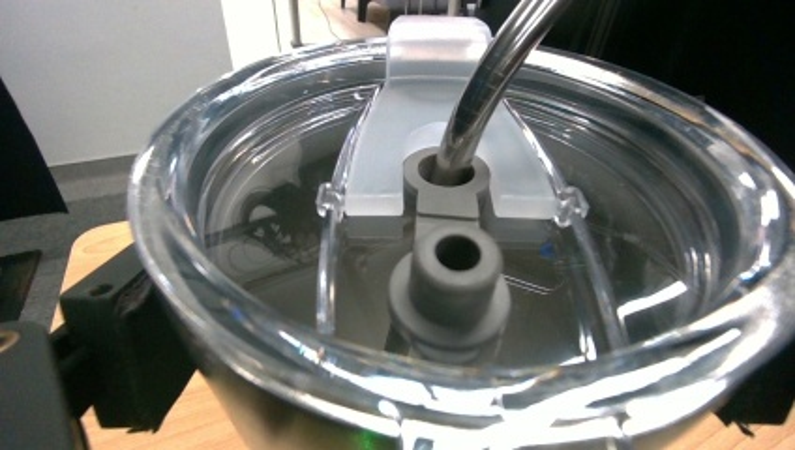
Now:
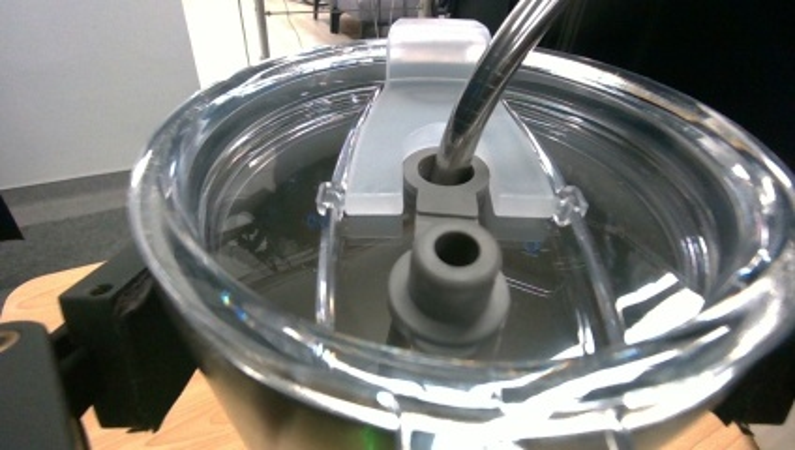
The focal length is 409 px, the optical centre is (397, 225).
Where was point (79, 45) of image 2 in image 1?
[121, 28]
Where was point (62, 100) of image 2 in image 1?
[104, 81]
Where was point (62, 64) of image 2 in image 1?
[105, 46]
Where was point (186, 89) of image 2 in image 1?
[220, 70]
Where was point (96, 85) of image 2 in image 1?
[135, 66]
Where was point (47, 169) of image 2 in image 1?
[88, 148]
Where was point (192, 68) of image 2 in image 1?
[226, 51]
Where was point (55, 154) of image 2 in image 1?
[95, 134]
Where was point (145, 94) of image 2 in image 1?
[181, 76]
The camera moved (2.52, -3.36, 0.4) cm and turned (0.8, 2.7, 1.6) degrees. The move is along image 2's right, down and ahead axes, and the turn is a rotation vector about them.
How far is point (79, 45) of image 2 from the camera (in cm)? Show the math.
Same point in image 1: (121, 28)
Lens distortion: small
Corrected for the turn = (121, 28) rotated by (-0.8, -2.7, -1.6) degrees = (88, 37)
Parallax in x = 88 - 79 = 9 px, too small to triangulate
Depth by eye ~ 127.1 cm
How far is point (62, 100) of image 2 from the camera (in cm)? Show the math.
Same point in image 1: (104, 81)
Lens distortion: small
Corrected for the turn = (104, 81) rotated by (-0.8, -2.7, -1.6) degrees = (71, 91)
Parallax in x = 71 - 62 = 9 px, too small to triangulate
Depth by eye ~ 132.9 cm
